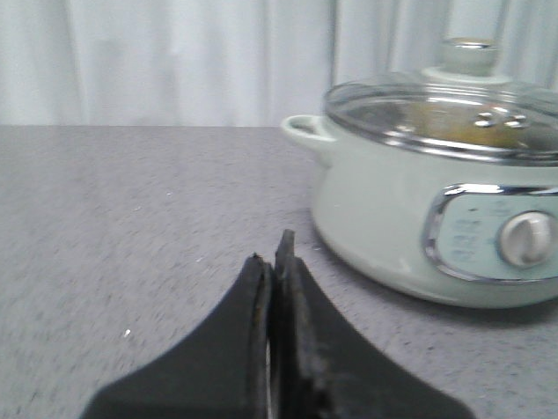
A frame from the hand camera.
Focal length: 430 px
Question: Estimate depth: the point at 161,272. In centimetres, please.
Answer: Approx. 38.0 cm

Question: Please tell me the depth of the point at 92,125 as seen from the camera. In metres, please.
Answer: Approx. 0.746 m

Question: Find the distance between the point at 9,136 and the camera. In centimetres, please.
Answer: Approx. 68.2 cm

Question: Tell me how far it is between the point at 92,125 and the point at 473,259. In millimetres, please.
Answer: Approx. 664 mm

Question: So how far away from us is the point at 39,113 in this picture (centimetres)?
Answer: Approx. 72.4 cm

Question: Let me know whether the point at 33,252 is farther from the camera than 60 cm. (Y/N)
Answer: N

